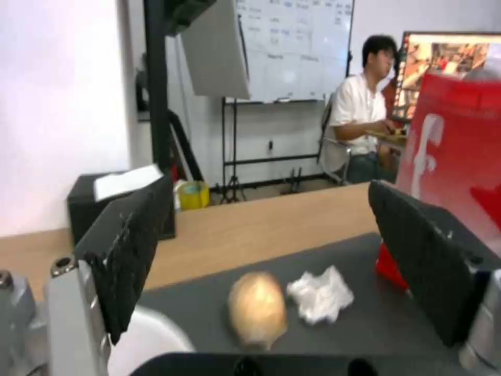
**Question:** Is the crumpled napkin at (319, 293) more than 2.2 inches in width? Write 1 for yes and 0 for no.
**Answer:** 1

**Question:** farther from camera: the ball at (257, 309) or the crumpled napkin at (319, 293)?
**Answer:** The crumpled napkin

